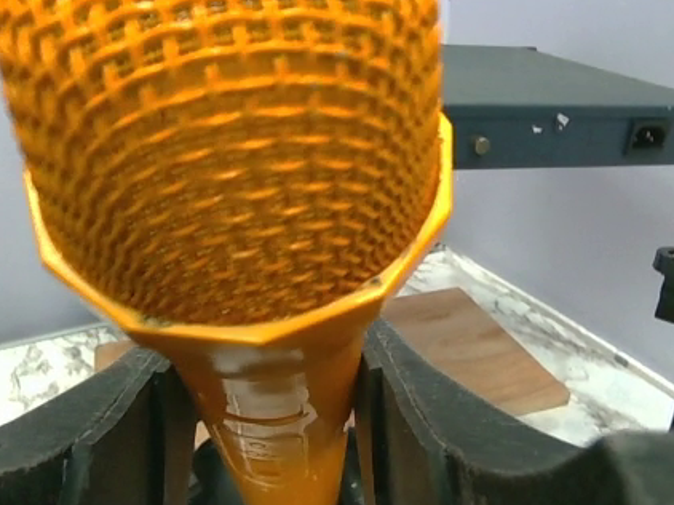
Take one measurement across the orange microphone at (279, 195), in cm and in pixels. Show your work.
Physical size ≈ 5.3 cm
Edges: (33, 218), (449, 180)
Size in the image = sqrt((449 - 33)^2 + (218 - 180)^2) = 418 px
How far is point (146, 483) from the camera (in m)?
0.11
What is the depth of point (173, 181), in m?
0.06
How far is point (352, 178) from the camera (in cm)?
6.7
